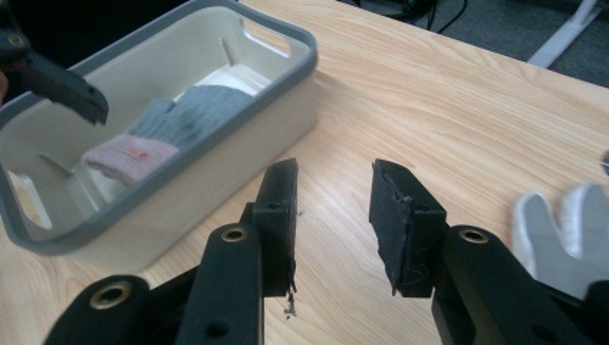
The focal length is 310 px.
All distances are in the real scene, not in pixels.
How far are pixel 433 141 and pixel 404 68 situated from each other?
0.111 meters

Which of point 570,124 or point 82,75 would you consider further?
point 82,75

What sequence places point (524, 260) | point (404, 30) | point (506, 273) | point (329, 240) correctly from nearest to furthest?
point (506, 273) → point (524, 260) → point (329, 240) → point (404, 30)

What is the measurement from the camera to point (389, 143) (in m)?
0.303

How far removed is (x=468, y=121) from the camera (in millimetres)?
303

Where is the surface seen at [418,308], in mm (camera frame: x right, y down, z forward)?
(81, 95, 218)

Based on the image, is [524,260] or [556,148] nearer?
[524,260]

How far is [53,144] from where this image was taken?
318 millimetres

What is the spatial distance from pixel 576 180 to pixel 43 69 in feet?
1.209

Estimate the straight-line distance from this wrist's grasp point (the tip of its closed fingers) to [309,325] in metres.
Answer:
0.149

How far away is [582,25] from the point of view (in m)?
1.184

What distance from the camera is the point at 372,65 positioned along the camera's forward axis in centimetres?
37.0

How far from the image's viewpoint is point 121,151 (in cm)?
29.2

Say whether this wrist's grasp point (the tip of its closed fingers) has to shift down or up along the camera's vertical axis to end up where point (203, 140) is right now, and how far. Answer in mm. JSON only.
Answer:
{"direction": "up", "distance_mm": 32}

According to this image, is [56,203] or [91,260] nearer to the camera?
[91,260]

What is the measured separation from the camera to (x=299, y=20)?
0.449m

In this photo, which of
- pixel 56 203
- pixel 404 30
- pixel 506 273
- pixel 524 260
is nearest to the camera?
pixel 506 273

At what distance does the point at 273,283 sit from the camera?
0.263 ft

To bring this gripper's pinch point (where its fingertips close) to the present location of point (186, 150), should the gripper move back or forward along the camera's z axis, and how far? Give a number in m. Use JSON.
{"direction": "forward", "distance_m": 0.105}

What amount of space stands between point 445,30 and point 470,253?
4.984 ft

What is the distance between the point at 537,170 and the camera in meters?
0.263

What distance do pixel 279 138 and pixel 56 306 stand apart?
23.6cm

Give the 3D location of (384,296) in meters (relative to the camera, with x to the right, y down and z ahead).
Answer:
(0.059, 0.090, 0.226)

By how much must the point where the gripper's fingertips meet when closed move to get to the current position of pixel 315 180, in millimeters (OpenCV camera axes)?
(2, -2, 179)

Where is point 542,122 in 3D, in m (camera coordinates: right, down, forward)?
(0.224, -0.047, 0.289)

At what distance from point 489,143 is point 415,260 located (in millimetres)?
256
